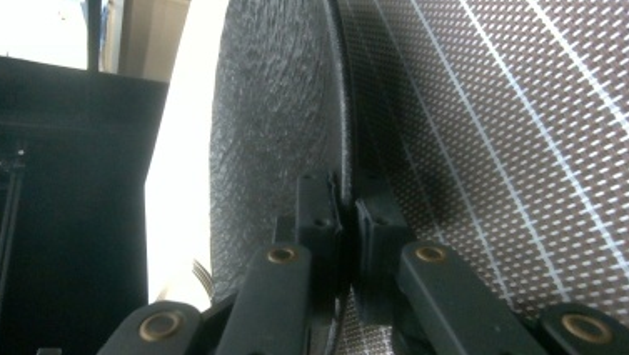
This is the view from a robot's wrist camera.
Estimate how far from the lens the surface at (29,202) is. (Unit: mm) About 1590 mm.
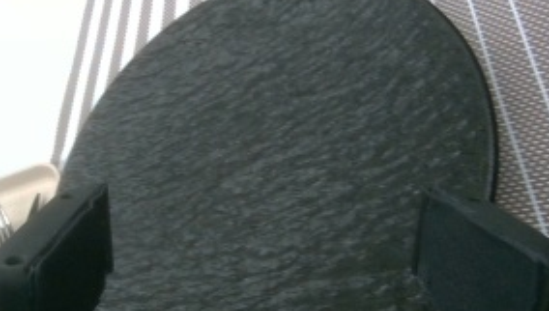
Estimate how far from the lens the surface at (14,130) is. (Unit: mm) About 328 mm.
